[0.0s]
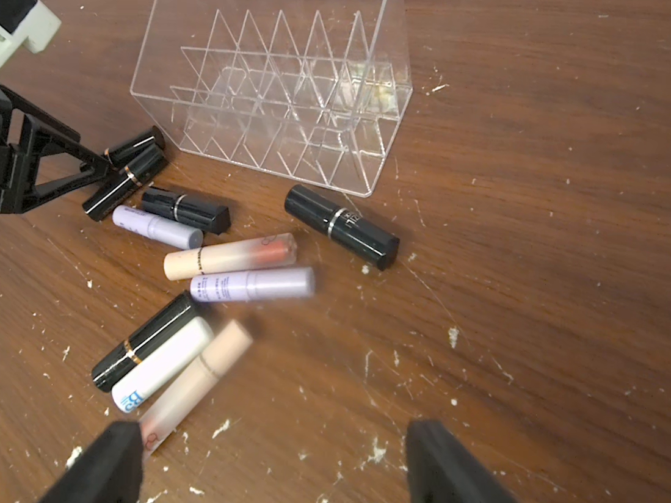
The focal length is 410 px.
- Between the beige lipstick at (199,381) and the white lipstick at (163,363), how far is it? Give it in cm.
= 2.8
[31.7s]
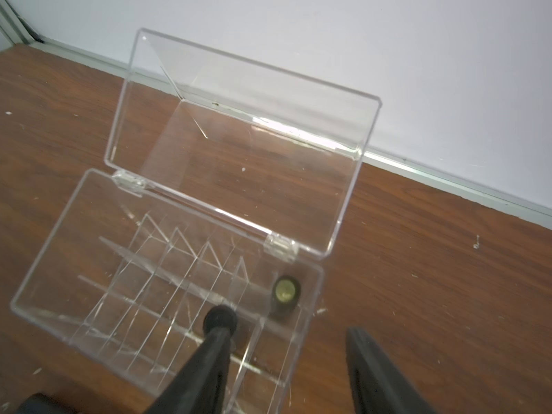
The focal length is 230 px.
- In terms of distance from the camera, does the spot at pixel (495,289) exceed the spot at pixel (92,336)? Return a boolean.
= True
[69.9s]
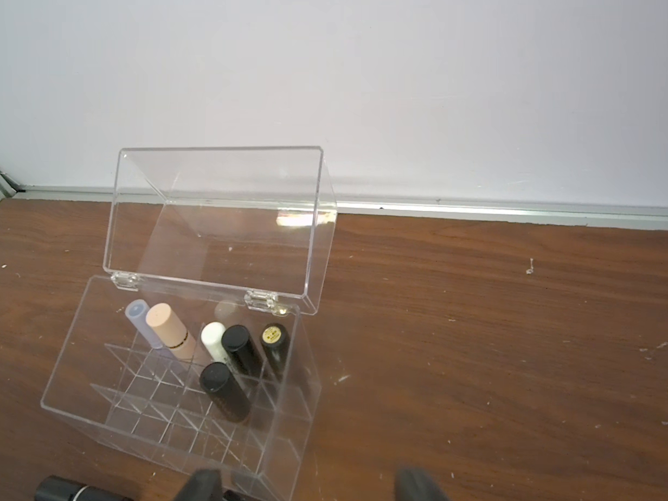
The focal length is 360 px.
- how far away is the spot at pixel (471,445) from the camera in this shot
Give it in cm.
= 26.5
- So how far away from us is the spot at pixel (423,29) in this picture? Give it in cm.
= 33.2
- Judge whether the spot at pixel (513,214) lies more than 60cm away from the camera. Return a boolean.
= False
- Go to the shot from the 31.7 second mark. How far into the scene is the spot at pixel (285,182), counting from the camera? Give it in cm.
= 30.5
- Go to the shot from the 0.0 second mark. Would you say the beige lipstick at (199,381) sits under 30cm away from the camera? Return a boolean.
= True
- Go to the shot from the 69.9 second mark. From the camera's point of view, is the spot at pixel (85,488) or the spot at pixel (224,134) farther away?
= spot at pixel (224,134)
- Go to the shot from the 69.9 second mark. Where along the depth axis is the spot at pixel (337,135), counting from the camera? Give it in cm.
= 41.7
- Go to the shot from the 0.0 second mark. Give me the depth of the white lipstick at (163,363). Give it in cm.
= 25.4
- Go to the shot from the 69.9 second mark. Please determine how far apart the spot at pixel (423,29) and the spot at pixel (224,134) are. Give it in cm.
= 24.0
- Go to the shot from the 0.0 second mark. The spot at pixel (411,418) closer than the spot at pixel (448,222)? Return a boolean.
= True
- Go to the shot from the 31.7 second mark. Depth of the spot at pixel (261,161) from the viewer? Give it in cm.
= 32.4
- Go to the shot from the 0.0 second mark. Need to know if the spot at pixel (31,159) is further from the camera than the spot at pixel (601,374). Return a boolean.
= True
